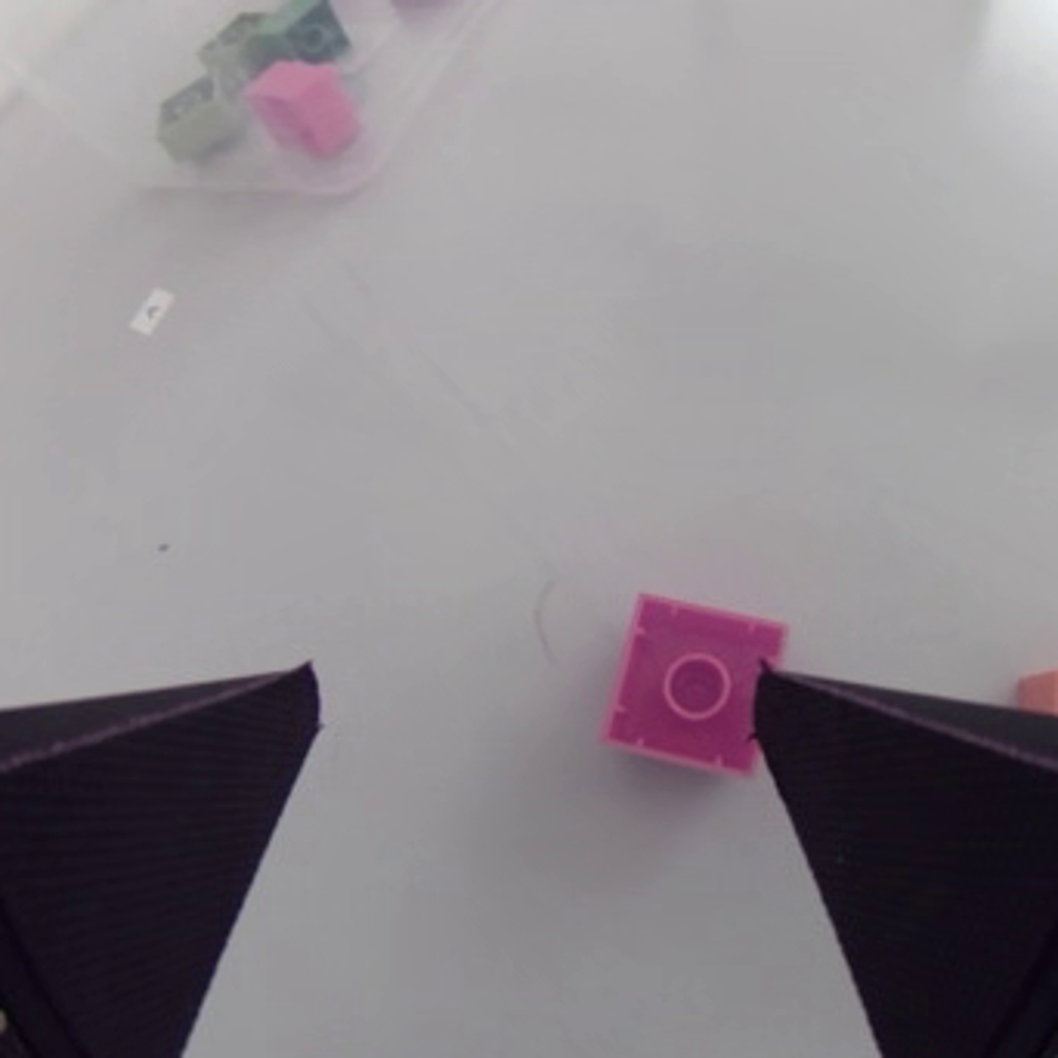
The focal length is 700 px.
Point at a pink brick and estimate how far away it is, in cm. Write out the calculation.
Location: (697, 648)
Endpoints: (676, 762), (713, 612)
Apparent span = √((713 - 676)² + (762 - 612)²) = 154 px
Real span ≈ 3.1 cm
Distance = focal length · real span / apparent span = 700 · 3.1 / 154 = 14.1 cm
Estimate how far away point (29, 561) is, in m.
0.208
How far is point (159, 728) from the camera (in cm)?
6.4
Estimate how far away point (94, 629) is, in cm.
19.2
